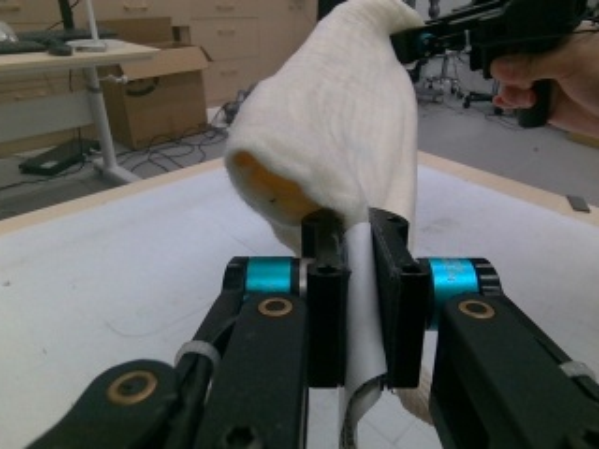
the spot at pixel (x=440, y=180) range from camera:
56.1 cm
more distant: the spot at pixel (x=375, y=382) or the spot at pixel (x=560, y=38):
the spot at pixel (x=560, y=38)
line length the spot at pixel (x=560, y=38) to the spot at pixel (x=577, y=101):
5.5 cm
the spot at pixel (x=227, y=251) distance to camera:
40.1 cm
depth reading for the spot at pixel (x=577, y=101):
31.2 cm
lens-to-spot at pixel (x=536, y=240) distance:
43.1 cm
